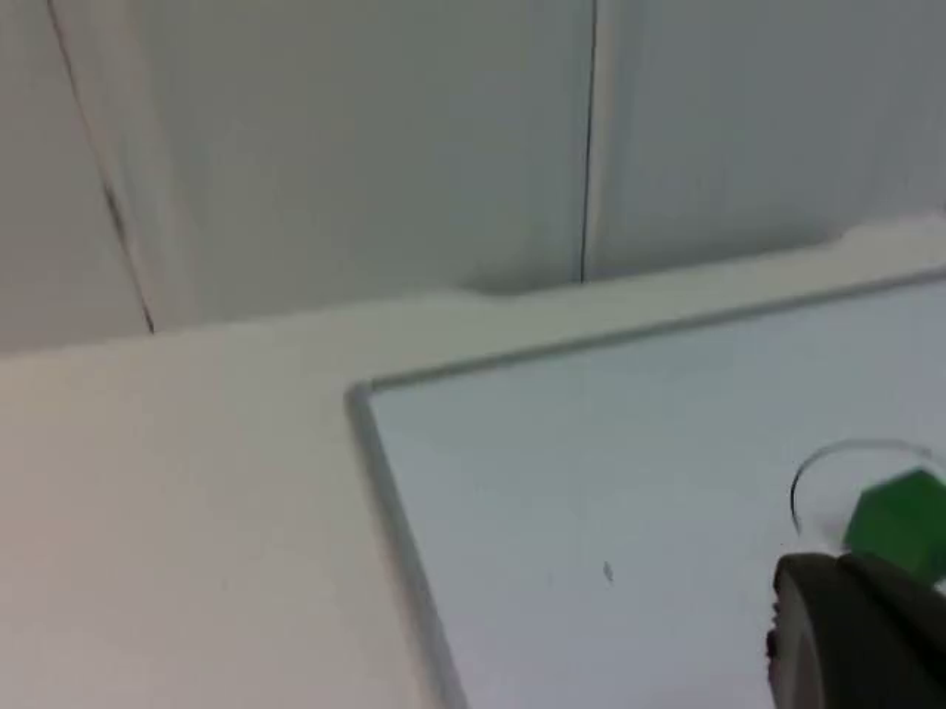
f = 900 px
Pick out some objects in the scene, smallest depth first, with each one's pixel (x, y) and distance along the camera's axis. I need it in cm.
1. green block: [900, 520]; 51.3 cm
2. whiteboard: [603, 523]; 57.8 cm

